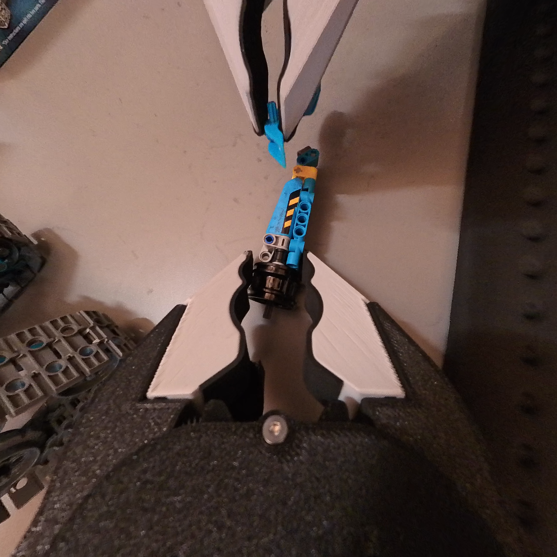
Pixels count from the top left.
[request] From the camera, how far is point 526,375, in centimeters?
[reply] 11.0 centimeters.
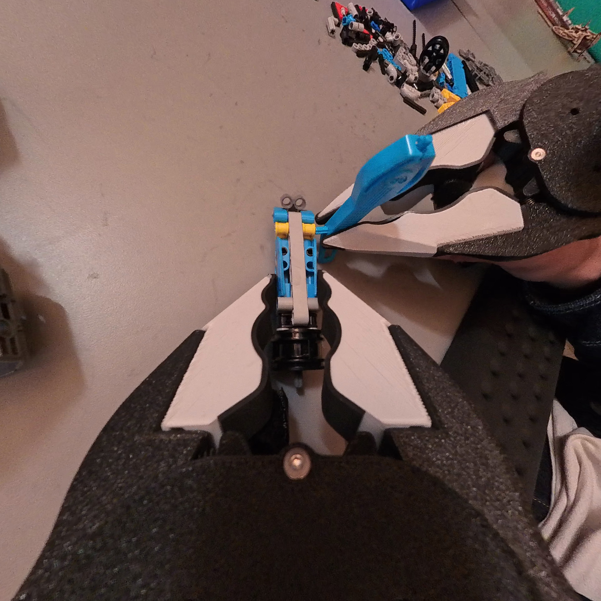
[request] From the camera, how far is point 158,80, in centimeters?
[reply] 16.8 centimeters.
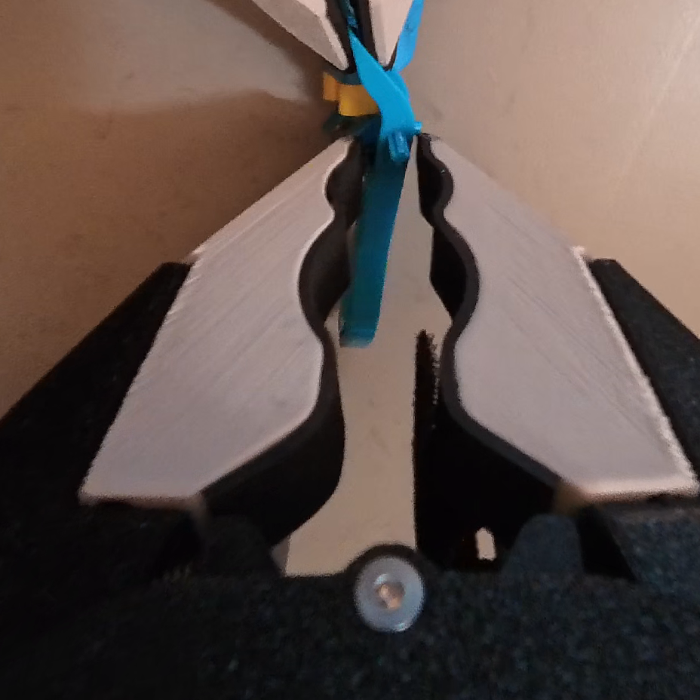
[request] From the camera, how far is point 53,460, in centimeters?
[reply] 7.4 centimeters.
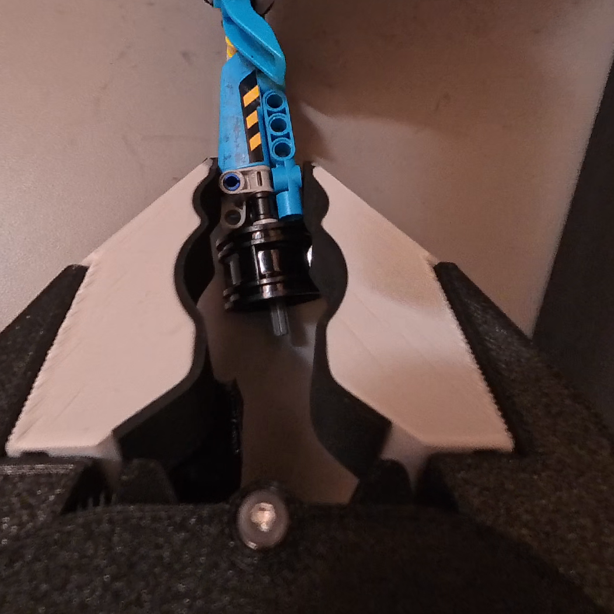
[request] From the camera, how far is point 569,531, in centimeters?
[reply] 6.3 centimeters.
